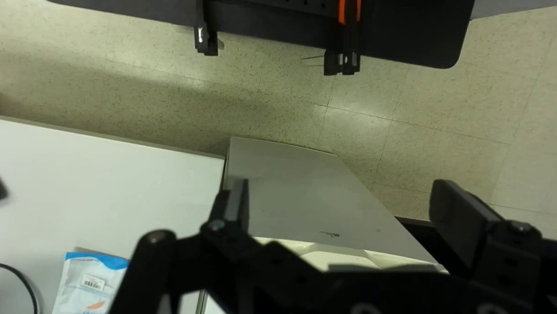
What's the distance from my viewpoint to the surface at (x=464, y=164)? I need it in feet. Digits only. Answer: 5.0
Quick one: the surface at (x=73, y=92) nearer the lens than the surface at (x=493, y=184)? Answer: yes
What's the distance between the surface at (x=261, y=112) and the surface at (x=464, y=164)? I need it in feet. Digits only. Answer: 3.2
Find the distance between the surface at (x=261, y=112) and the camera. I need it in feet. Digits only. Answer: 4.7
Depth of the surface at (x=190, y=105) from the viewer? I need it in feet. Digits only. Answer: 4.6
The surface at (x=119, y=28) or the surface at (x=476, y=152): which one is nearer the camera? Answer: surface at (x=119, y=28)
